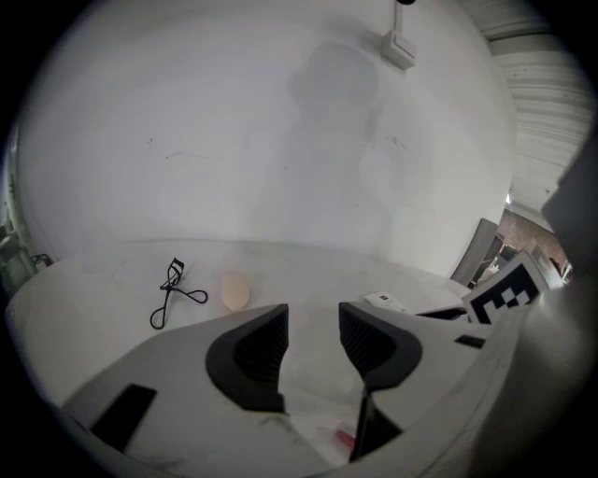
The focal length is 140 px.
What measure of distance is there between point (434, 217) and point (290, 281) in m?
0.514

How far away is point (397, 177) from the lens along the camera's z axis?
0.327 metres

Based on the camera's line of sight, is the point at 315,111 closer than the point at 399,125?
Yes

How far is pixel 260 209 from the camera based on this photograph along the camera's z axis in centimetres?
28.4

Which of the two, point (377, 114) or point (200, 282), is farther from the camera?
point (377, 114)

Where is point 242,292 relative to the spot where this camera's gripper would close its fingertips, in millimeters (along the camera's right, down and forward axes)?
(-87, 17, 52)

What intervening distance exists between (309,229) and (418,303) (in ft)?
0.944

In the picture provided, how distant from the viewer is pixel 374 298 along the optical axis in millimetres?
220

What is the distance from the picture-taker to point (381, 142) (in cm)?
27.8

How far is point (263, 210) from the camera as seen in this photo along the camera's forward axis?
0.942 feet

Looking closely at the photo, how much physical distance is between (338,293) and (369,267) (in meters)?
0.143

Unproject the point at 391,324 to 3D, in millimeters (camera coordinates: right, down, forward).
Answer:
(47, 47, 62)

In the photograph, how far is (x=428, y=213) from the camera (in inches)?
14.61

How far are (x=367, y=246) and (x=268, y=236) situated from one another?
279 millimetres

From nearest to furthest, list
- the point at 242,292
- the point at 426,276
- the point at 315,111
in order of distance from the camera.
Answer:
1. the point at 242,292
2. the point at 315,111
3. the point at 426,276

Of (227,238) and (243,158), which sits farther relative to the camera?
(227,238)

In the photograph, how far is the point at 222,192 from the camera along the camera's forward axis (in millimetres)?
252

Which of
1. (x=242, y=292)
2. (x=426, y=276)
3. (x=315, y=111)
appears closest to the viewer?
(x=242, y=292)

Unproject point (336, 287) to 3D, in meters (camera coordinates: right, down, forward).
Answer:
(0.057, 0.090, 0.241)

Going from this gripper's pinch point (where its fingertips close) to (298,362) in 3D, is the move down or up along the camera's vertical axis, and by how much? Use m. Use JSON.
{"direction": "down", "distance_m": 0.079}

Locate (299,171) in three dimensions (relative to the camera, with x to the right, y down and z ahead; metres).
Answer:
(-0.011, -0.136, 0.272)

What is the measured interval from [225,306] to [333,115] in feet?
1.273

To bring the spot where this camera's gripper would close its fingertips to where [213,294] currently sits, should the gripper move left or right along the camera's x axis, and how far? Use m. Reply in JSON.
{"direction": "left", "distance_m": 0.135}

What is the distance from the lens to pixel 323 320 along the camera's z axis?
17.4 centimetres

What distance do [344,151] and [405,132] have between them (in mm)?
199

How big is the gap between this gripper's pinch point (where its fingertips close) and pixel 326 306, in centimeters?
10.4

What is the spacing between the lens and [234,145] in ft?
0.732
